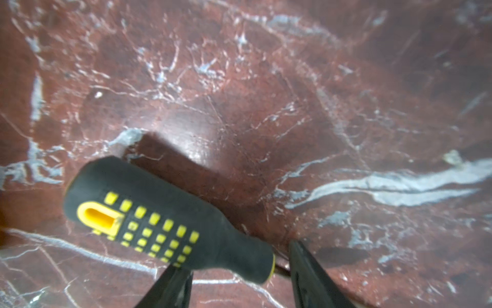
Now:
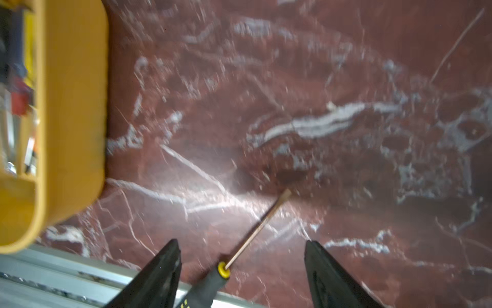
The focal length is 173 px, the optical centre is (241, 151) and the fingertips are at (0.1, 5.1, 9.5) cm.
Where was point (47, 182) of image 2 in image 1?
out of view
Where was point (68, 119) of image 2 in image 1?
out of view
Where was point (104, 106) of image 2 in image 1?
out of view
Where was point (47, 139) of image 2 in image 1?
out of view
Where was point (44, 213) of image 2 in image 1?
out of view
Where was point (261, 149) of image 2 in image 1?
[298, 214]
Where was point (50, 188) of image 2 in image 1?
out of view
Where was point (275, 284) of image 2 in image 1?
out of view
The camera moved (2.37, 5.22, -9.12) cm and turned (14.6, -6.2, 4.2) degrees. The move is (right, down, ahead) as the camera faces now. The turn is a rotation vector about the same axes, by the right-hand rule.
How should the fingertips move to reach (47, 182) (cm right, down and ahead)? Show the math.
Same point in image 1: out of view, so can't triangulate
Estimated depth ≈ 12.9 cm
Right of the camera ≈ -14.5 cm
Down from the camera ≈ 2.1 cm
Offset = (right, down, depth) - fingertips = (-14.5, 2.1, 12.9) - (0.1, 5.1, 9.5) = (-14.6, -3.0, 3.4) cm
Between the fingers? no
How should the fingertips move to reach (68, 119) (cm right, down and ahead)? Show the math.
Same point in image 1: out of view, so can't triangulate
Estimated depth ≈ 14.1 cm
Right of the camera ≈ -14.2 cm
Down from the camera ≈ -2.4 cm
Offset = (right, down, depth) - fingertips = (-14.2, -2.4, 14.1) - (0.1, 5.1, 9.5) = (-14.3, -7.5, 4.6) cm
Between the fingers? no
